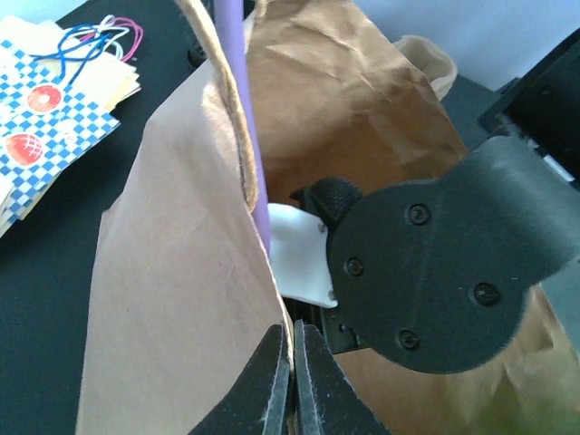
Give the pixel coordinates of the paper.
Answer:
[181,272]

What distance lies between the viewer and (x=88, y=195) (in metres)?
0.46

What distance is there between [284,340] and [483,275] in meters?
0.05

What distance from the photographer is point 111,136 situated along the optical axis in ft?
1.66

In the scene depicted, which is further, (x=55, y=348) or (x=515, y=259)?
(x=55, y=348)

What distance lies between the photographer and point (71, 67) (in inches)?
19.56

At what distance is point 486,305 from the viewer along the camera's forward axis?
0.296 ft

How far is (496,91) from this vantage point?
2.149ft

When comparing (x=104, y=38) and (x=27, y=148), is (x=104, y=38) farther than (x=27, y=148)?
Yes

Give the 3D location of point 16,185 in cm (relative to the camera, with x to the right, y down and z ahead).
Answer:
(-32.3, -4.1, 41.3)

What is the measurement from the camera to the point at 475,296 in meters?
0.09

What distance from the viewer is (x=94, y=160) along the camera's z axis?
19.09 inches

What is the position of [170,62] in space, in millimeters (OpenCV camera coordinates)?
(-197, -256, 575)

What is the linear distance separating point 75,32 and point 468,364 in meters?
0.70

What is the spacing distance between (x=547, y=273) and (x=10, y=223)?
1.664 feet

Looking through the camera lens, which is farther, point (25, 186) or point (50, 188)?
point (50, 188)

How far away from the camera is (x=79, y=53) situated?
20.15 inches

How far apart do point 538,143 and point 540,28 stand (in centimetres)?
56.8
